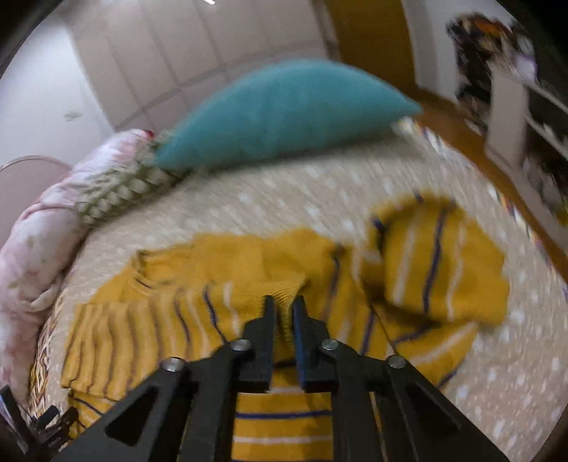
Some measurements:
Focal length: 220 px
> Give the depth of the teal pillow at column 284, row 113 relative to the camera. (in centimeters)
26.9 centimeters
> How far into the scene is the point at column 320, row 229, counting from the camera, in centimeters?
23.4 centimeters
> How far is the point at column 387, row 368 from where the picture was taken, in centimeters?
6.1 centimeters
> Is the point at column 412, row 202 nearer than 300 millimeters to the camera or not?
Yes
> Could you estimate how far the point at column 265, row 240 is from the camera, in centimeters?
20.8 centimeters
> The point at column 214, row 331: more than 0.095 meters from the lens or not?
Yes
